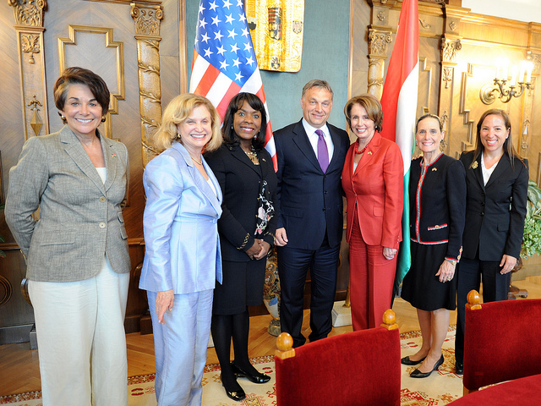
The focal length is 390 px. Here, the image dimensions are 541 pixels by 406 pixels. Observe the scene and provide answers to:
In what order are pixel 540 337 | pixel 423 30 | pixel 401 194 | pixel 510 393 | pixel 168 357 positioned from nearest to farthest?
pixel 510 393 < pixel 540 337 < pixel 168 357 < pixel 401 194 < pixel 423 30

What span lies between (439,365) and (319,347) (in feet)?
6.65

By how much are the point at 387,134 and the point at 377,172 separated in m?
0.68

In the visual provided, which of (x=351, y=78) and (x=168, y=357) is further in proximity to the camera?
(x=351, y=78)

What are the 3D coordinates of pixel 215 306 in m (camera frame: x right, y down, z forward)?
(-0.32, 0.60, 2.27)

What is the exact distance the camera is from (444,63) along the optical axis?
4051 millimetres

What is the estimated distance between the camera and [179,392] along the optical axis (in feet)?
6.27

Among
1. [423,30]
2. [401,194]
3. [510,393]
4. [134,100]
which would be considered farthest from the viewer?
[423,30]

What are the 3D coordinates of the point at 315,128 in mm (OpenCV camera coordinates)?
(297, -485, 2559)

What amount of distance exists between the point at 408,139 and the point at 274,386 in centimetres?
190

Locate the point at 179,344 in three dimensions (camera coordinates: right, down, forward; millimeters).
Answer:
(-435, 677, 1867)

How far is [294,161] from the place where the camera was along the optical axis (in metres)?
2.50

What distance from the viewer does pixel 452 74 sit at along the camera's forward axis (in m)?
4.12

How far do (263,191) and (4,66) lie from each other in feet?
7.24

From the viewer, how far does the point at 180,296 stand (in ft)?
6.09

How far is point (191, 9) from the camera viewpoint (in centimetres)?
319

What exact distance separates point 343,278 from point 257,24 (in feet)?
8.37

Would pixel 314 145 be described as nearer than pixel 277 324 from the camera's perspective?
Yes

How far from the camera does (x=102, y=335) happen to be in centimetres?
183

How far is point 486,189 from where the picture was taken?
2502 mm

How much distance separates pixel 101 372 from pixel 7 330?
1.81 metres

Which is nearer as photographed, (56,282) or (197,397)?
(56,282)

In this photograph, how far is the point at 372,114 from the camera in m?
2.41
